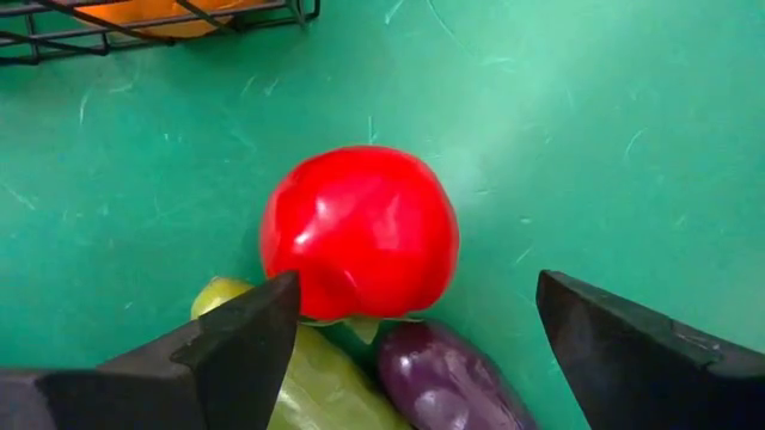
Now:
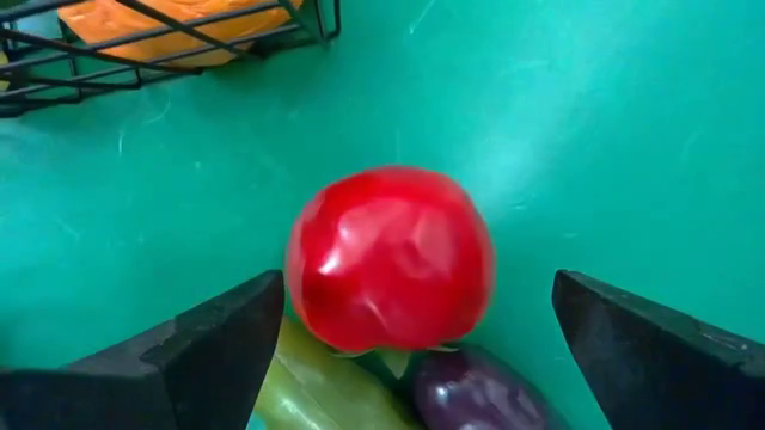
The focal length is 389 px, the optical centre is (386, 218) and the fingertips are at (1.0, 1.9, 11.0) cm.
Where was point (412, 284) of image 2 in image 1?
[383, 258]
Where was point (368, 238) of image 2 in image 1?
[343, 213]
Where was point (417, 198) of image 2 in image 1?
[391, 178]
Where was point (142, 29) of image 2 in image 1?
out of view
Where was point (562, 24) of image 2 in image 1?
[529, 24]
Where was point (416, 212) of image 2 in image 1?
[391, 187]
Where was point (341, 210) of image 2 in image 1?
[317, 186]
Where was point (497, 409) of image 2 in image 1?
[456, 377]
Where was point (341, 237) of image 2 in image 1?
[317, 211]
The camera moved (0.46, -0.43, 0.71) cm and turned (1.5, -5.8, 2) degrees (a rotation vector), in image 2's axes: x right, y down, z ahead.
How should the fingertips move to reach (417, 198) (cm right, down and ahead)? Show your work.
Match in image 1: (391, 178)
Lens distortion: small
Corrected for the turn = (391, 178) rotated by (-1.5, 5.8, -2) degrees = (429, 187)
Parallax in x = 429 - 417 = 12 px
Pixels from centre = 429 - 386 = 43 px
Depth = (focal length * move right - pixels from centre * move ahead) / parallax = (389 * 0.46 - 43 * 0.71) / 12 = (178.94 - 30.53) / 12 = 148.41 / 12 = 12.4 cm
Right of the camera = (x - centre x) * depth / focal length = (417 - 386) * 12.4 / 389 = 1.0 cm
Down from the camera = (y - centre y) * depth / focal length = (198 - 218) * 12.4 / 389 = -0.6 cm
Offset = (right, down, depth) - fingertips = (1.0, -0.6, 12.4) - (1.0, 1.9, 11.0) = (0.0, -2.5, 1.4) cm
Between the fingers? no
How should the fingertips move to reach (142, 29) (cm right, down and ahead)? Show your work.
Match in image 1: out of view, so can't triangulate
Depth by eye ~ 13.1 cm
Right of the camera ~ -8.3 cm
Down from the camera ~ -6.5 cm
Offset = (right, down, depth) - fingertips = (-8.3, -6.5, 13.1) - (1.0, 1.9, 11.0) = (-9.3, -8.4, 2.1) cm
Between the fingers? no
